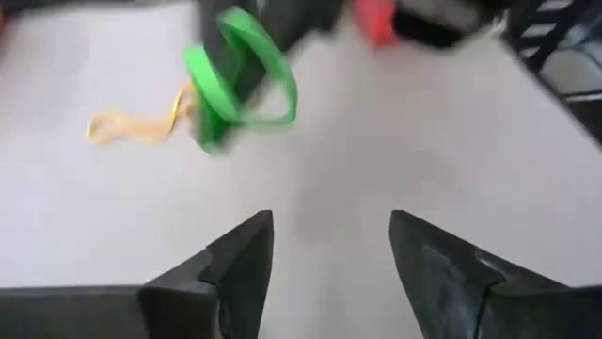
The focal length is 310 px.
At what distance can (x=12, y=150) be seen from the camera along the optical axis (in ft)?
0.873

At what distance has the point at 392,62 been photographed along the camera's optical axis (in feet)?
1.119

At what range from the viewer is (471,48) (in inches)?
14.10

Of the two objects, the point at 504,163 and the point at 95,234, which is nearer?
the point at 95,234

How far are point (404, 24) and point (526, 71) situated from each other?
27.7cm

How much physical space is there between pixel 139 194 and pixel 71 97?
0.513 feet

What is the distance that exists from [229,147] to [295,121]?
67 millimetres

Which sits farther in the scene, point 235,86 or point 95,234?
point 95,234

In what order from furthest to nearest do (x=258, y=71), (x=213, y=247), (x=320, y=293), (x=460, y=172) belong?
(x=460, y=172), (x=320, y=293), (x=258, y=71), (x=213, y=247)

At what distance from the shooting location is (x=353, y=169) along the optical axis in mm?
254

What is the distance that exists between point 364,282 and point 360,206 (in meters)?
0.057

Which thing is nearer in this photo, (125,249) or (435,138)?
(125,249)

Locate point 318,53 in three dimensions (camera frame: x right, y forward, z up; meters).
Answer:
(0.017, 0.350, 0.138)

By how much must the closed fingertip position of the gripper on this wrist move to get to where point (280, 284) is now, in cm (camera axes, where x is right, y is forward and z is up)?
(-2.5, 9.0, -5.4)

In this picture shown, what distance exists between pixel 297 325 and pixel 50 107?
0.314m

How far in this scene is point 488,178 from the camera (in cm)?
24.9

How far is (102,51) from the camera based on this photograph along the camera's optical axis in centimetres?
35.4

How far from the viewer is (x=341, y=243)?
216 millimetres

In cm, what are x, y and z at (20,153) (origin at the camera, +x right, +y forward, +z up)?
(-24.8, 26.4, 1.7)

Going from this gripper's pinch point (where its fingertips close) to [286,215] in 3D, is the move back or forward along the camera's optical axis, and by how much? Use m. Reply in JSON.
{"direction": "forward", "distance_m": 0.120}

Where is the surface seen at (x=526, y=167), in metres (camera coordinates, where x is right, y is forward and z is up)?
(0.189, 0.257, 0.005)

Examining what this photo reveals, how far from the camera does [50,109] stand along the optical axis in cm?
29.7

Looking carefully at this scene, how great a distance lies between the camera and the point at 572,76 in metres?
1.744

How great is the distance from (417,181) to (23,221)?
30.4 centimetres

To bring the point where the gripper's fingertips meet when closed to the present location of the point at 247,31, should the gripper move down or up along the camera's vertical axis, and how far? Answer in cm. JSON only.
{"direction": "up", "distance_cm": 6.5}

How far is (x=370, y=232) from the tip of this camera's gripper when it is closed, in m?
0.120

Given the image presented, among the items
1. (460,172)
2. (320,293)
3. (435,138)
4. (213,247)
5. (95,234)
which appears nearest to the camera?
(213,247)
